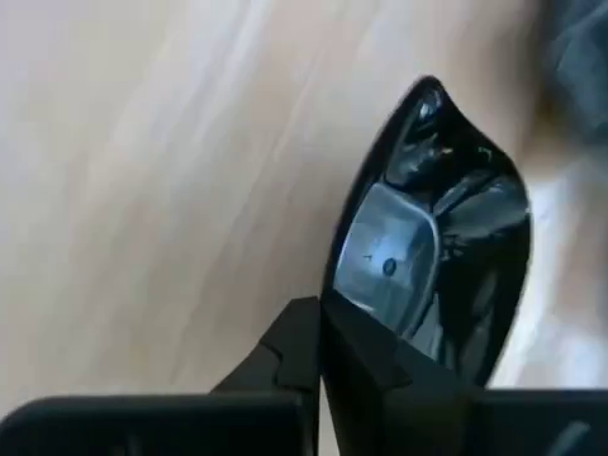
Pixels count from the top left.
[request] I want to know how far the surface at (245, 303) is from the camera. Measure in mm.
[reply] Roughly 135 mm.
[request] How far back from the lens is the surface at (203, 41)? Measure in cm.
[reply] I'd say 12.9 cm.
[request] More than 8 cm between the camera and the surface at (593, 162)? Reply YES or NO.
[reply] YES
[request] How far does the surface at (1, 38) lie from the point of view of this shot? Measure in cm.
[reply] Somewhere near 10.6 cm.
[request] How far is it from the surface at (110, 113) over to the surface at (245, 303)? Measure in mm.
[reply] I'd say 72 mm.
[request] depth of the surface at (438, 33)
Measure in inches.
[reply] Looks like 6.6 in.
